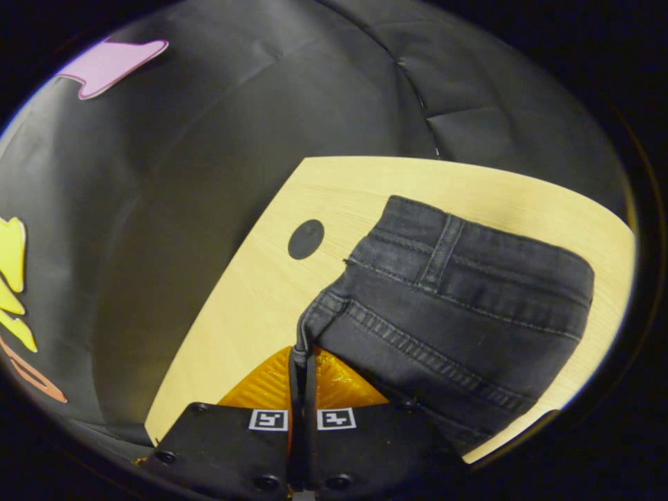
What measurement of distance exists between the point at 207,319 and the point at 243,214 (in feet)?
0.705

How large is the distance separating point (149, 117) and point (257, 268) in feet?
0.972

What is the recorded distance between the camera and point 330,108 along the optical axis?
1.102 feet

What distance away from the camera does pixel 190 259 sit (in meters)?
0.299

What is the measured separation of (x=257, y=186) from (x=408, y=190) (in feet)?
0.803

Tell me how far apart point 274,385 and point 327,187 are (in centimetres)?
27.2

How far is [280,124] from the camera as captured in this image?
311 mm

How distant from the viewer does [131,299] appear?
0.232 metres

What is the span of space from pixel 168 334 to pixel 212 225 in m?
0.252

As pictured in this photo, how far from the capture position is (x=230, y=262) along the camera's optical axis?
36.1 centimetres

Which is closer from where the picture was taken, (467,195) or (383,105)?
(467,195)

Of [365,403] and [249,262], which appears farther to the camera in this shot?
[249,262]

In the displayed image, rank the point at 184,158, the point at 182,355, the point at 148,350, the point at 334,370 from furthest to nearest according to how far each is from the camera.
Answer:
1. the point at 182,355
2. the point at 148,350
3. the point at 184,158
4. the point at 334,370

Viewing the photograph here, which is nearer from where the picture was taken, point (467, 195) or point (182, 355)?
point (467, 195)

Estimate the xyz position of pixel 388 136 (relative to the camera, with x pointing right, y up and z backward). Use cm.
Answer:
(12.6, 27.2, -41.2)

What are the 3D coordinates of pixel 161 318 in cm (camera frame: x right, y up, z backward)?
(-29.4, -13.4, -28.4)

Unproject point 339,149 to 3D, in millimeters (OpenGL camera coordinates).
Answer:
(16, 218, -391)

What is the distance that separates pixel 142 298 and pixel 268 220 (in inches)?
10.21

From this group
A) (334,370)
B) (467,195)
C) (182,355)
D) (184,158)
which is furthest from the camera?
(182,355)

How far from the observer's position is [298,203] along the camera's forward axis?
0.318m

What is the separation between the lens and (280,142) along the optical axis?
1.077 feet

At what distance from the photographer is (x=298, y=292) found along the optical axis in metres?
0.233

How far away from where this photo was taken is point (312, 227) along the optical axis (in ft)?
0.893
